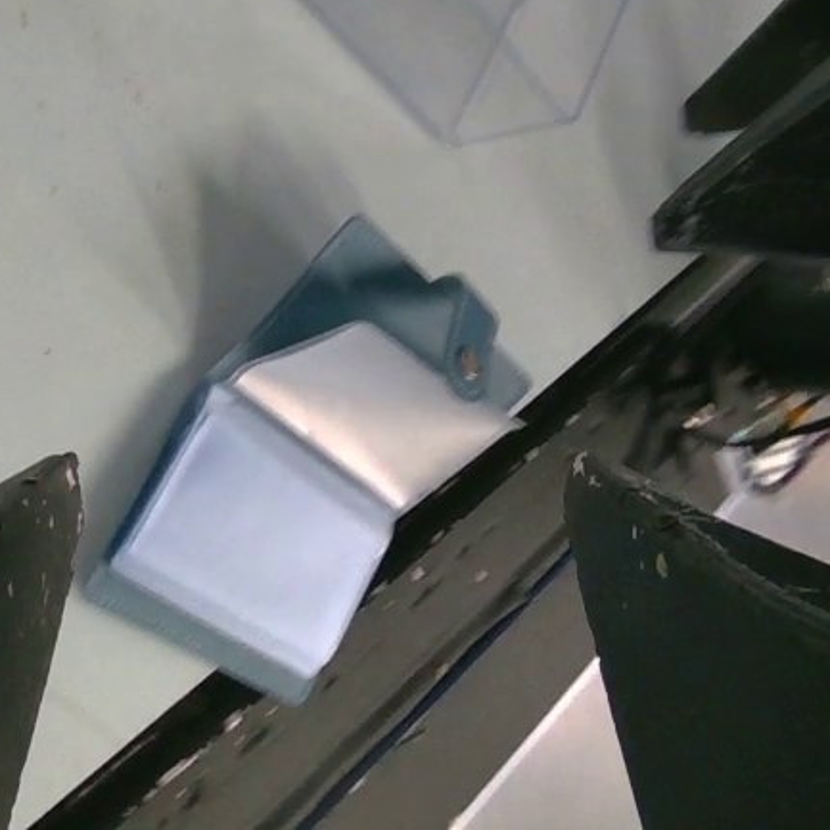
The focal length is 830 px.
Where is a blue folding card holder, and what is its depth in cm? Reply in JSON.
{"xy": [275, 528], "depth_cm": 29.0}
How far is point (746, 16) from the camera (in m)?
0.49
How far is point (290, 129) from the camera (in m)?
0.30
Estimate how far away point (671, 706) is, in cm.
10.4
